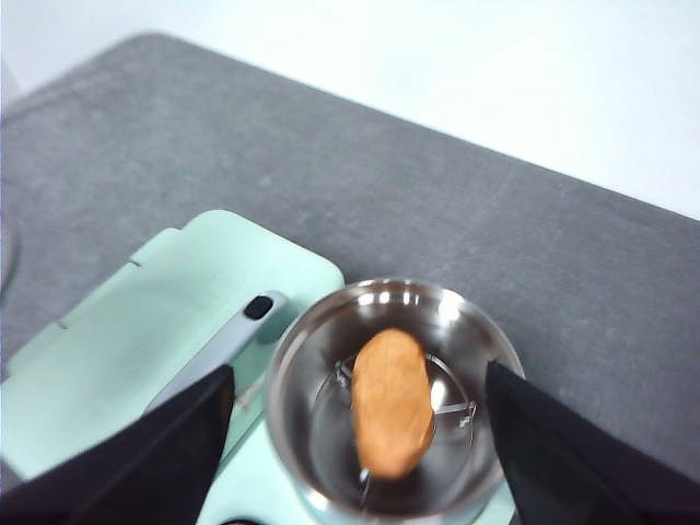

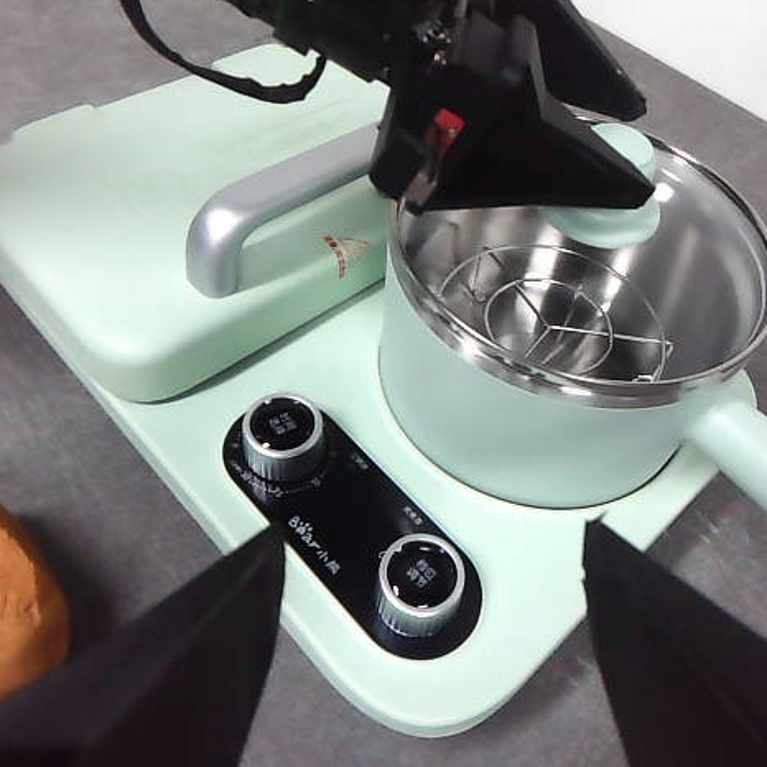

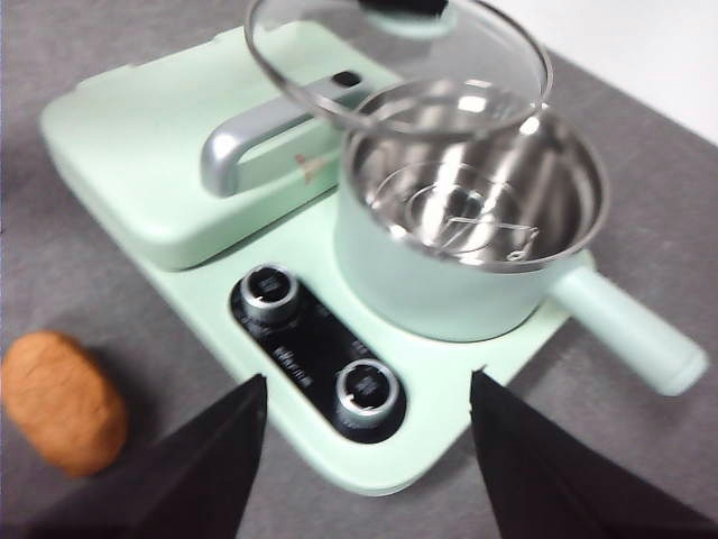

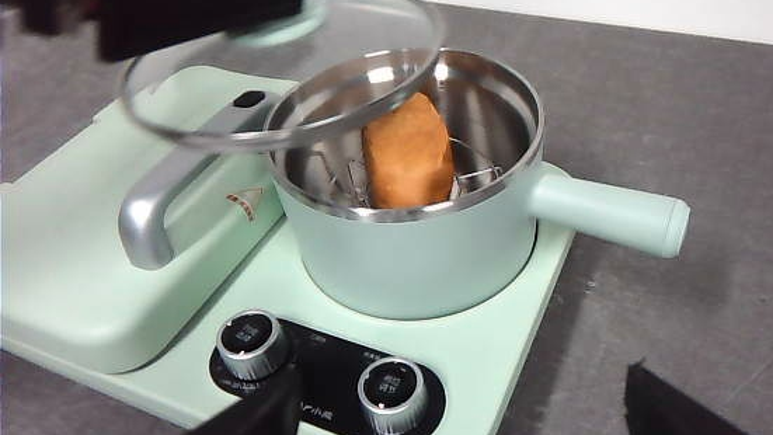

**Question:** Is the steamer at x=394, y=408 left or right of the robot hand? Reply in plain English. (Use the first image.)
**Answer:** The steamer at x=394, y=408? right.

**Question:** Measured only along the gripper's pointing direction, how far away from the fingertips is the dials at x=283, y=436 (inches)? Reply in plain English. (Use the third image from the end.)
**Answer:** 7 inches along the approach axis.

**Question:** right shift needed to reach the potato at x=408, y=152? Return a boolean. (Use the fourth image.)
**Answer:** False

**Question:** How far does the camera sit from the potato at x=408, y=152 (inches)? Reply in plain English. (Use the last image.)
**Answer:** Roughly 14 inches.

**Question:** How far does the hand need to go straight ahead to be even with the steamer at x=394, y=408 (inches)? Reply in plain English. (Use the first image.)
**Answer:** Close to 5 inches.

